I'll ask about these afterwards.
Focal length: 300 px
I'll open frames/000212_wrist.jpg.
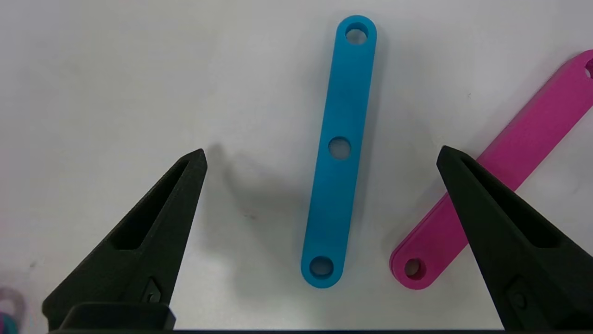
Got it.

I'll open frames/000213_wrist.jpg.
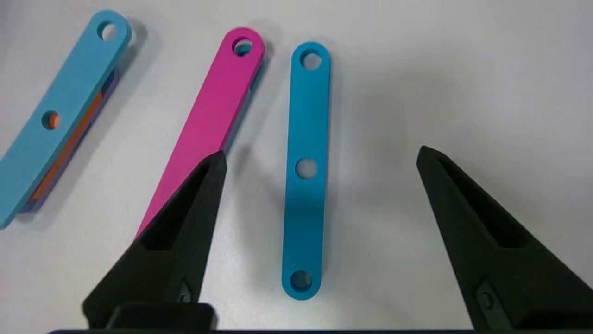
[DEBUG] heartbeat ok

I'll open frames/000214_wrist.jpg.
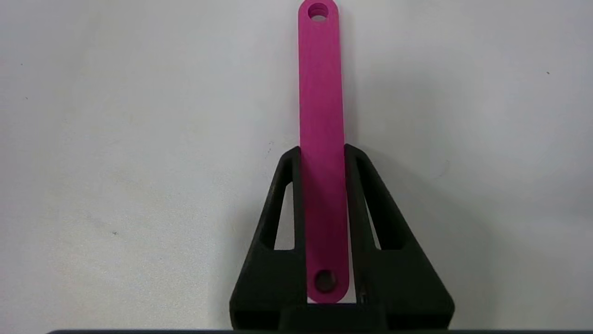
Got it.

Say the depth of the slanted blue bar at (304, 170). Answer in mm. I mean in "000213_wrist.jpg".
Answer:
approximately 143 mm
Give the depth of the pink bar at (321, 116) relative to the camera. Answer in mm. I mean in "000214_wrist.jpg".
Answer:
approximately 122 mm
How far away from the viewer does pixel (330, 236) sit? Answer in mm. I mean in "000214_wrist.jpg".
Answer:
approximately 117 mm
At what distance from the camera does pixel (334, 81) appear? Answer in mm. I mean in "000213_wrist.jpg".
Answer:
approximately 146 mm
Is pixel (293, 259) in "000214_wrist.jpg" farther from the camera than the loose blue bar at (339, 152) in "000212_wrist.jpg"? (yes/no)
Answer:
no
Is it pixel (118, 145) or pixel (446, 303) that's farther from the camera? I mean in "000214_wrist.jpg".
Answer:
pixel (118, 145)
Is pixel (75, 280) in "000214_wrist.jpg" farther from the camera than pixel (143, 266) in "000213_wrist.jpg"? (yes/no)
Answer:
yes
